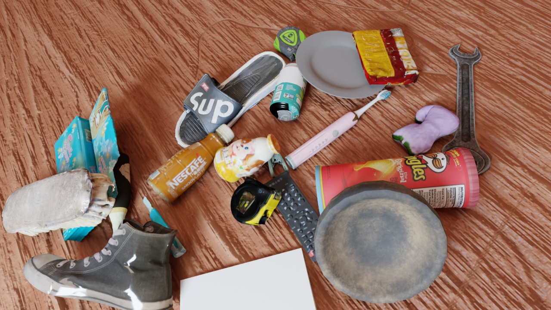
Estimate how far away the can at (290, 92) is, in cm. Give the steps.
Opposite edges: (295, 63), (280, 120)
Real size across the line of sight ≈ 10.9 cm
Apparent size = √((295 − 280)² + (120 − 63)²) = 59 px
Focal length ≈ 390 px
Depth = focal length × real size / apparent size = 390 × 10.9 / 59 = 72.1 cm
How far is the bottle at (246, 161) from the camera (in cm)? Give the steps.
Opposite edges: (216, 171), (277, 141)
Real size across the line of sight ≈ 11.3 cm
Apparent size = √((277 − 216)² + (171 − 141)²) = 68 px
Depth = focal length × real size / apparent size = 390 × 11.3 / 68 = 64.8 cm
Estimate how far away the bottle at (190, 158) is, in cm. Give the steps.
Opposite edges: (156, 193), (230, 128)
Real size across the line of sight ≈ 17.1 cm
Apparent size = √((230 − 156)² + (193 − 128)²) = 98 px
Depth = focal length × real size / apparent size = 390 × 17.1 / 98 = 68.1 cm
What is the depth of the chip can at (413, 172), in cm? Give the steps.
Opposite edges: (315, 183), (478, 177)
Real size across the line of sight ≈ 23.8 cm
Apparent size = √((478 − 315)² + (183 − 177)²) = 163 px
Depth = focal length × real size / apparent size = 390 × 23.8 / 163 = 56.9 cm
